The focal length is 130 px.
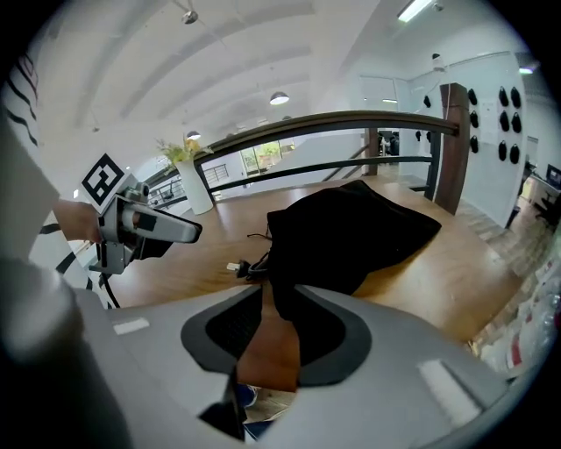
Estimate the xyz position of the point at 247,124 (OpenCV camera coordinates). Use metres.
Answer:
(-1.261, -4.084, 4.895)

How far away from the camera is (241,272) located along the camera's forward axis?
216 millimetres

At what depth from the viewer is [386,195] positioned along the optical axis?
367 millimetres

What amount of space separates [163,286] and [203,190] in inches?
18.78

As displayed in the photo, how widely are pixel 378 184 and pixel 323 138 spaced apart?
189.7 centimetres

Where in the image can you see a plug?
(234, 267)

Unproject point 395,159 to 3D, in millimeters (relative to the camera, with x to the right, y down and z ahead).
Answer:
(650, -338, 548)

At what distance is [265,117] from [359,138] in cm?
448.3

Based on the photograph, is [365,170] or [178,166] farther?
[365,170]

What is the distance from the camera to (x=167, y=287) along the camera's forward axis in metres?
0.222

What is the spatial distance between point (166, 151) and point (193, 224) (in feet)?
1.853

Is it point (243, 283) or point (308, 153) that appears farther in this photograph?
point (308, 153)

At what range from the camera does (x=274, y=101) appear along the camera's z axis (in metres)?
3.183

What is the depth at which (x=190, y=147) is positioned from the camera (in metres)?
0.475

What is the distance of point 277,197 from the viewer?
545 mm

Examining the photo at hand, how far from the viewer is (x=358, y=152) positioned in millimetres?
1770

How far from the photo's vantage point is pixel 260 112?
4473mm

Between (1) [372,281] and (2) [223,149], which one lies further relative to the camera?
(2) [223,149]

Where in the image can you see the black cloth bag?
(351, 230)
